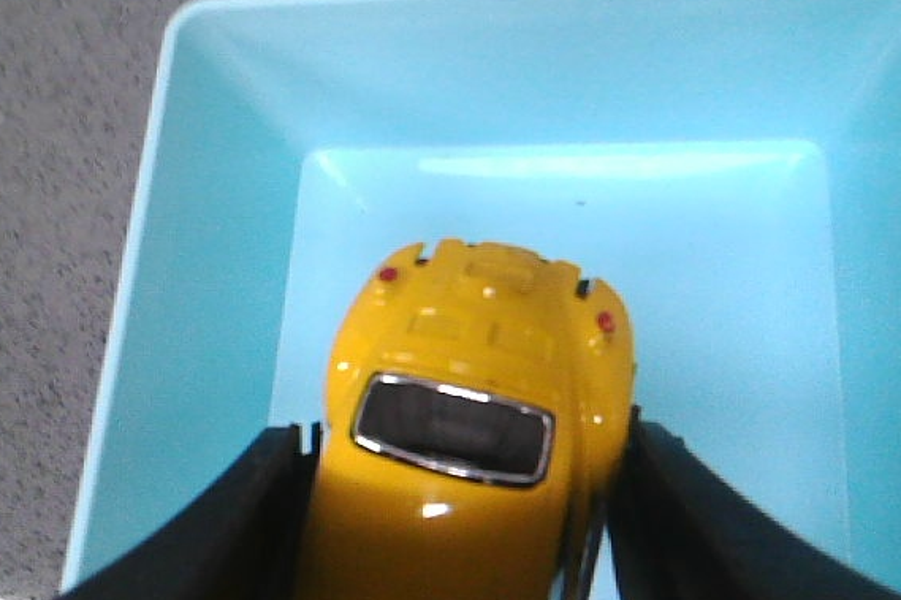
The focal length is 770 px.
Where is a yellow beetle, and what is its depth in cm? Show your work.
Location: (458, 569)
Edges: (317, 464), (597, 509)
Size in pixels = √((597 − 317)² + (509 − 464)²) = 284 px
True size ≈ 3.9 cm
Distance = focal length × true size / size in pixels = 770 × 3.9 / 284 = 10.6 cm
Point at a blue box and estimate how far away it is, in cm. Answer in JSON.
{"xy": [219, 157], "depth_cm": 28.2}
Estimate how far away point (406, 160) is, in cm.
34.4
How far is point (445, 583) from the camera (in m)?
0.10
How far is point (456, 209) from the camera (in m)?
0.33
